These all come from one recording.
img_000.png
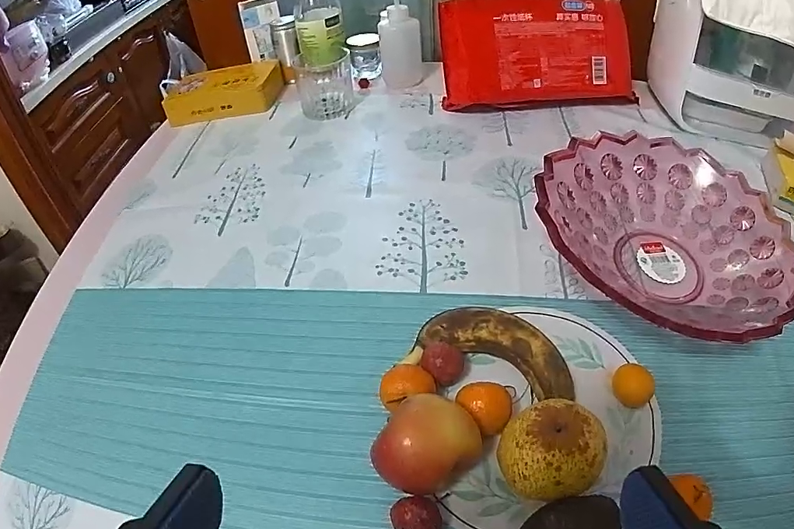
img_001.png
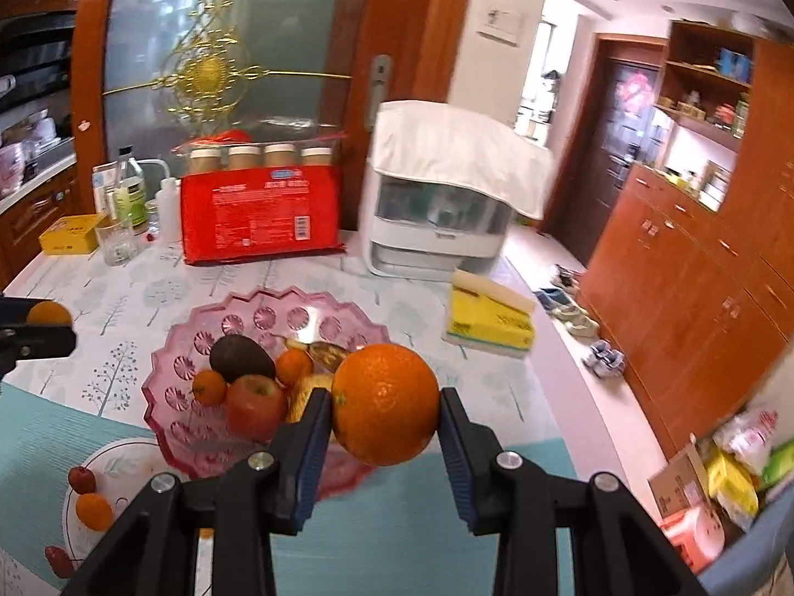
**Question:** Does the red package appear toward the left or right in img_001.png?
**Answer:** left

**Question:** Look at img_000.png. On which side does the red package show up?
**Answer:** right

